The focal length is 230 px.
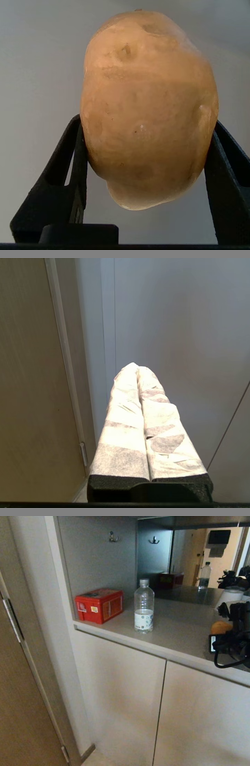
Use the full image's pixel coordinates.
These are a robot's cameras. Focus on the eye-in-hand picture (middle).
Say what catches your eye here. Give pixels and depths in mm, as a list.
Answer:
- cabinet doors (206, 345): 678 mm

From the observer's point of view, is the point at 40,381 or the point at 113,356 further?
the point at 113,356

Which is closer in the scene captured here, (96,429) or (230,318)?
(230,318)

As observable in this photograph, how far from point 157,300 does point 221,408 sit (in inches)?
16.73

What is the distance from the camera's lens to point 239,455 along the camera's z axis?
88.8 centimetres

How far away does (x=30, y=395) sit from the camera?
0.61 metres

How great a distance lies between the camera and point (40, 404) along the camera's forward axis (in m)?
0.66

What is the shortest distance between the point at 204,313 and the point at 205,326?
0.04 m

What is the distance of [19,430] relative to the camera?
24.06 inches

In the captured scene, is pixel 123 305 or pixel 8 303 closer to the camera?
pixel 8 303

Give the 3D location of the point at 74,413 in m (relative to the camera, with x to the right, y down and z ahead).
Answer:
(-0.196, 0.117, 0.873)

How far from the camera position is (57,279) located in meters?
0.54

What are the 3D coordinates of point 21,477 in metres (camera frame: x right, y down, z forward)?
(-0.318, 0.286, 0.679)

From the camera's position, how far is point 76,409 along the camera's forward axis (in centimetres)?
85.8

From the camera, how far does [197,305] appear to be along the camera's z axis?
620mm

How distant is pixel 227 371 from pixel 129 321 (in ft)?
1.13

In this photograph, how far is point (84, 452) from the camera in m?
1.04

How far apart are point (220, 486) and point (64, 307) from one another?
3.334ft
